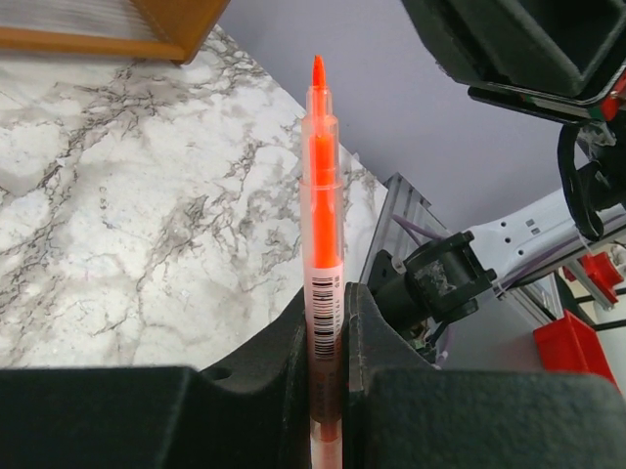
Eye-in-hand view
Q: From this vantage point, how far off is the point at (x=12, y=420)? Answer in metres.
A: 0.033 m
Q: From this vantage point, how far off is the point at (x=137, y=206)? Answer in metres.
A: 0.396 m
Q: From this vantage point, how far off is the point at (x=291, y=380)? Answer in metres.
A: 0.067 m
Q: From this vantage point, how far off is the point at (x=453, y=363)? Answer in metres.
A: 0.574 m
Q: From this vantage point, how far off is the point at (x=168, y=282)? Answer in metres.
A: 0.375 m
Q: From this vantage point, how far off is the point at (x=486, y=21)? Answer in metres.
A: 0.101 m
